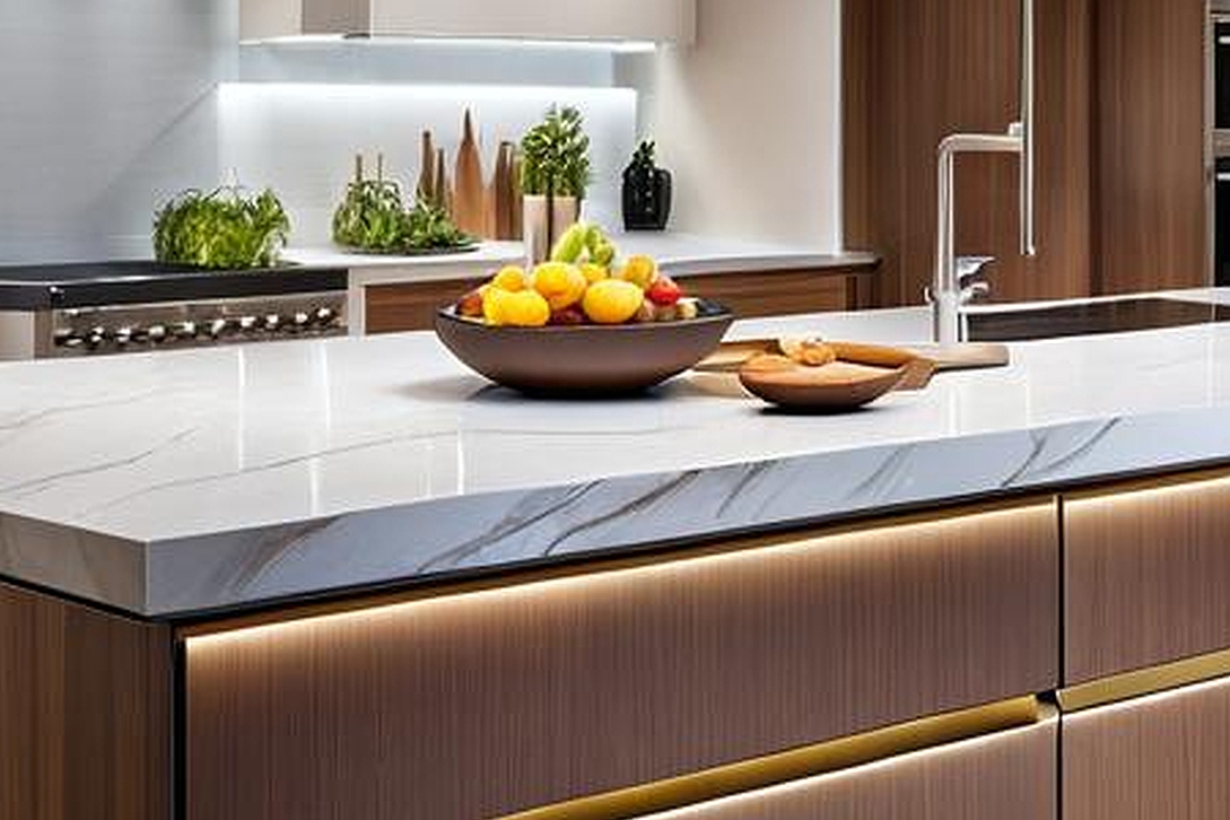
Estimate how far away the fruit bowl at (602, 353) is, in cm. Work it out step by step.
Opposite edges: (435, 333), (729, 331)
Real size ≈ 33.4 cm
Apparent size = sqrt((729 - 435)^2 + (333 - 331)^2) = 294 px
Focal length ≈ 2640 px
Distance from the camera = focal length * real size / apparent size = 2640 * 33.4 / 294 = 299.9 cm
